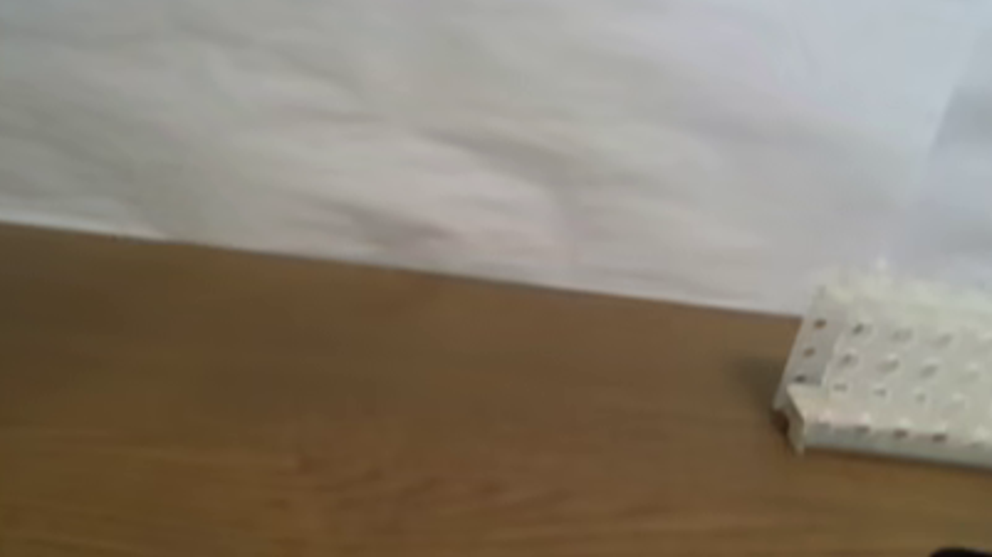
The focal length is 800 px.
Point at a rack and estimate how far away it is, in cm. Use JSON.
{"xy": [963, 375], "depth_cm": 44.3}
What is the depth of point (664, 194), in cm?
59.0
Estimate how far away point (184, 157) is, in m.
0.615
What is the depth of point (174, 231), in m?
0.647
